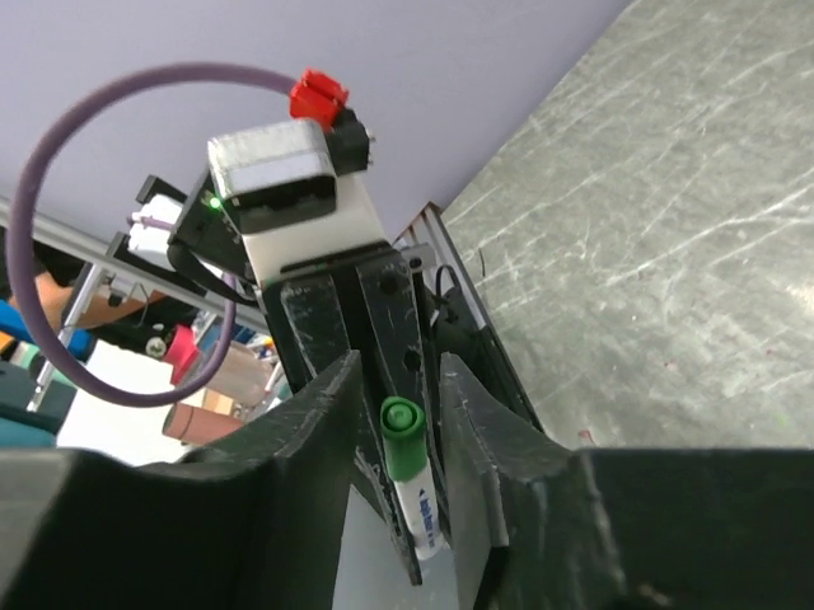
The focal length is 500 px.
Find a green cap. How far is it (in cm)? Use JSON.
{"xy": [402, 416], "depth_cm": 13.4}
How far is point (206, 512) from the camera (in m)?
0.050
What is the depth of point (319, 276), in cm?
20.3
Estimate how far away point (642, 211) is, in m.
0.450
